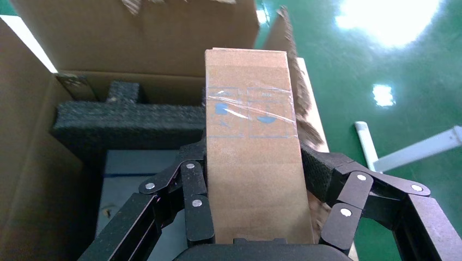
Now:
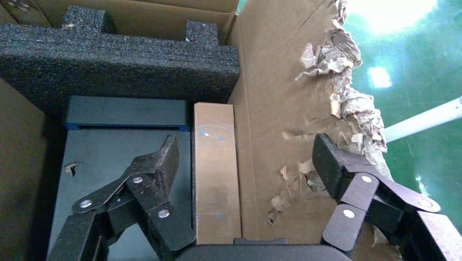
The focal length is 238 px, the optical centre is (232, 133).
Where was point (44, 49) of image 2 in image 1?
[94, 120]
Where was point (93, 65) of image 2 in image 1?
[130, 130]
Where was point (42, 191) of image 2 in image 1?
[79, 230]
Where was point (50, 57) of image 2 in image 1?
[98, 126]
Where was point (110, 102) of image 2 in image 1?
[139, 154]
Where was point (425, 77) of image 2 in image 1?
[423, 103]
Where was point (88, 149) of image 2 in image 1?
[121, 194]
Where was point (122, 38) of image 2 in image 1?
[152, 107]
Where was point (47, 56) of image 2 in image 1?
[96, 125]
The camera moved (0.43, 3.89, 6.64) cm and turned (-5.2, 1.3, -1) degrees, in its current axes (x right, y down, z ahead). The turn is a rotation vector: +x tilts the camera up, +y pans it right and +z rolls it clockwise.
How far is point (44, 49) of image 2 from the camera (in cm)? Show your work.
Same point in image 1: (94, 120)
Lens distortion: small
With the camera's turn undone = (94, 120) rotated by (5.2, -1.3, 1) degrees = (86, 95)
Disparity in y = 95 - 49 = 46 px
Pixels from centre = 95 - 133 = -38 px
Depth = (focal length * move down - pixels from centre * move ahead) / disparity = (238 * 3.89 - (-38) * 6.64) / 46 = (925.82 - (-252.32)) / 46 = 1178.14 / 46 = 25.6 cm
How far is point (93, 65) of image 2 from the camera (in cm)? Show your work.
Same point in image 1: (130, 130)
Lens distortion: small
With the camera's turn undone = (130, 130) rotated by (5.2, -1.3, 1) degrees = (123, 106)
Disparity in y = 106 - 65 = 41 px
Pixels from centre = 106 - 133 = -27 px
Depth = (focal length * move down - pixels from centre * move ahead) / disparity = (238 * 3.89 - (-27) * 6.64) / 41 = (925.82 - (-179.28)) / 41 = 1105.1 / 41 = 27.0 cm
